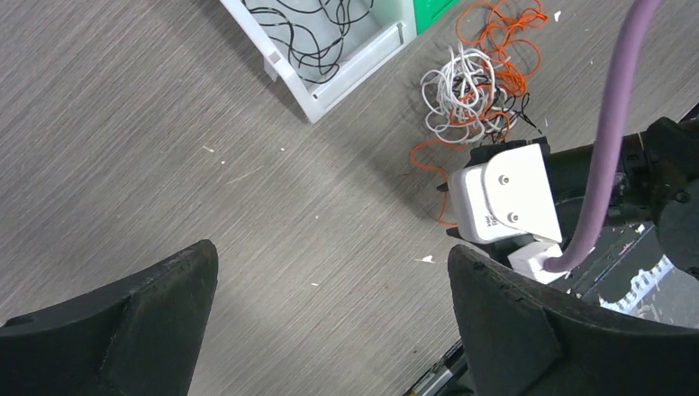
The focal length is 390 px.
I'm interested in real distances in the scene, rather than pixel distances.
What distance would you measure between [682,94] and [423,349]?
0.407 m

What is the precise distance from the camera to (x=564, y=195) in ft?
0.830

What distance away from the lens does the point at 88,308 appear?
0.264 feet

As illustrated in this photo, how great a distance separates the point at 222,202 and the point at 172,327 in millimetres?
266

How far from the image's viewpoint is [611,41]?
417 millimetres

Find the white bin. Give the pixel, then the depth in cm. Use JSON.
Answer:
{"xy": [334, 82], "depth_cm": 32.2}

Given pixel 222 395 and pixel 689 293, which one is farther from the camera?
pixel 689 293

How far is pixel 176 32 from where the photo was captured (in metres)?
0.330

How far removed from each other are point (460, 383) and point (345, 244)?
0.214 meters

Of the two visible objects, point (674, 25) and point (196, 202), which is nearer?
point (196, 202)

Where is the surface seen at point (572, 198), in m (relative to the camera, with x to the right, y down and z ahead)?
(0.142, 0.001, 0.250)

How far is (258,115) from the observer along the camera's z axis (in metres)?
0.356

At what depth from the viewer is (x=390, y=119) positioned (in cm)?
38.2

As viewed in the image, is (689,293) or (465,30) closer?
(465,30)

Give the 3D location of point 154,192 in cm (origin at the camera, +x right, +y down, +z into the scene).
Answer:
(-17.8, -0.5, 34.7)

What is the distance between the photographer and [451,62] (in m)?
0.347

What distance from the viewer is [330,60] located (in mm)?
353

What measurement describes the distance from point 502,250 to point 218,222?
10.05 inches
